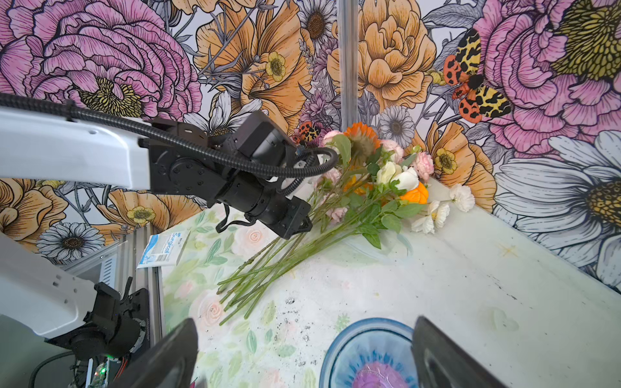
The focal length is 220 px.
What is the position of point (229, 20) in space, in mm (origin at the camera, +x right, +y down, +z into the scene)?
(-166, -383, 480)

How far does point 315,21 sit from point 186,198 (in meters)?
0.589

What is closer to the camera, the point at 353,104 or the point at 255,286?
the point at 255,286

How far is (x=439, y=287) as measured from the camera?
0.402 metres

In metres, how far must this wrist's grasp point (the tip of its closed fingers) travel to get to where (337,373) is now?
0.121

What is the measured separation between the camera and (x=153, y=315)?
465 millimetres

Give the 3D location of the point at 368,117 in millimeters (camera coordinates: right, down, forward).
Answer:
(215, -276, 729)

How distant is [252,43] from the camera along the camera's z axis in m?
0.525

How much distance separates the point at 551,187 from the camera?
0.381m

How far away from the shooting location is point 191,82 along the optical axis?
51.0 centimetres

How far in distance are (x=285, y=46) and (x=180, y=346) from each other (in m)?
0.654

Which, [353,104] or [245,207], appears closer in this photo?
[245,207]

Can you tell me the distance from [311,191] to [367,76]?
36.9 cm

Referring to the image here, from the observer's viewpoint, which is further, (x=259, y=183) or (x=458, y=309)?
(x=458, y=309)

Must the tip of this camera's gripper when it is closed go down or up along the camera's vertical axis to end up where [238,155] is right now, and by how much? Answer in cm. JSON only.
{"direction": "up", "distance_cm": 10.8}

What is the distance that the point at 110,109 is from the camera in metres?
0.466

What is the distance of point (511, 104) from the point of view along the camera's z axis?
381 mm

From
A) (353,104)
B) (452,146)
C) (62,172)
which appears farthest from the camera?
(353,104)

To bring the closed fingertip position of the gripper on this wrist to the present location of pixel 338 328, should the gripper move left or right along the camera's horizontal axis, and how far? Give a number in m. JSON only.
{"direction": "right", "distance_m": 0.063}

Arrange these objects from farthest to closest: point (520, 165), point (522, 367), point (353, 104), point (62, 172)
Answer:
point (353, 104) > point (520, 165) > point (522, 367) > point (62, 172)

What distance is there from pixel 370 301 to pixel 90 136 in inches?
17.46

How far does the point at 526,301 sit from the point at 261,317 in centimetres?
46.4

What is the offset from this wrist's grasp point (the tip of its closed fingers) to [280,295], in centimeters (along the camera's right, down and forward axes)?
(-4.7, 12.2, 35.1)

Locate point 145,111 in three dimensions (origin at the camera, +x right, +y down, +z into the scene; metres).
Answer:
(-0.365, -0.203, 0.497)

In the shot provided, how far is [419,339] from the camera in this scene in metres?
0.088

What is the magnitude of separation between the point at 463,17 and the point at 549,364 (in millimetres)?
539

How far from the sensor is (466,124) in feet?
1.517
